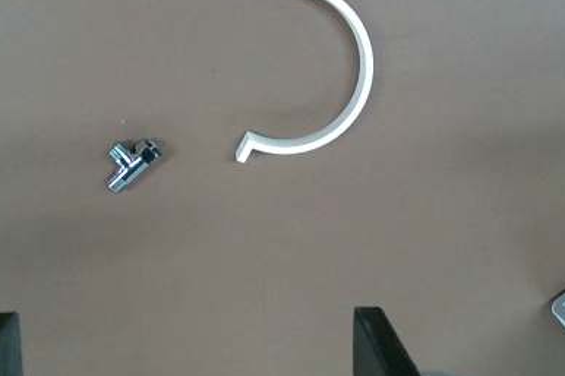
(1) What is the depth gap between the gripper fingertips and the white curved clip, along the approach direction only?
Solution: 37.3 cm
(2) Is the robot's tool lined up with the white curved clip, allowing 5 cm of error? True or false?
Solution: True
